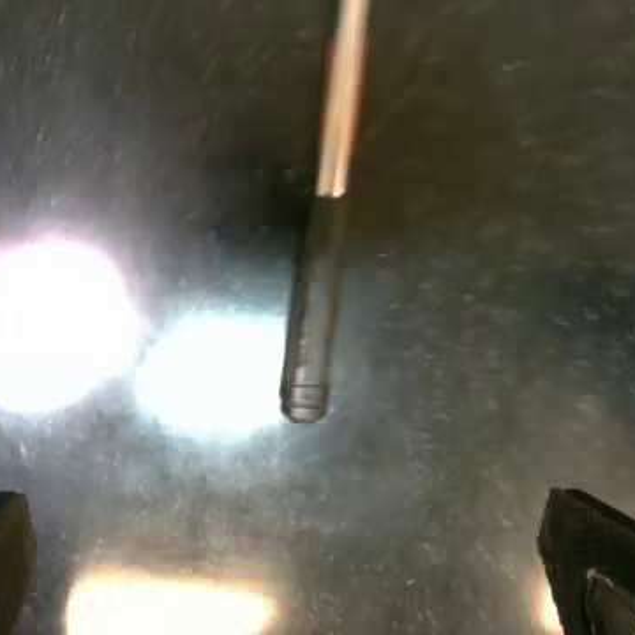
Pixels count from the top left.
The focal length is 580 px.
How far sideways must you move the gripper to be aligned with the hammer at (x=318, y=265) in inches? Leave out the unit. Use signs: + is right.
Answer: +0.3
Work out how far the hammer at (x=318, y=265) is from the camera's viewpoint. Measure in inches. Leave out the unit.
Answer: 8.3
